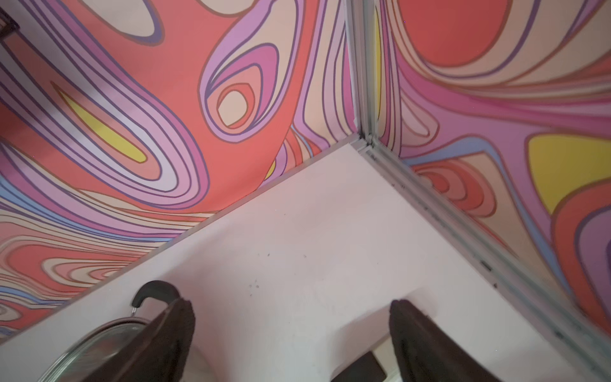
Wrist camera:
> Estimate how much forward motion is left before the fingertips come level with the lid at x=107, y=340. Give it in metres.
0.110
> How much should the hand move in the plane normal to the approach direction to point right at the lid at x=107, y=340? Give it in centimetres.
left 26.0 and down 21.1
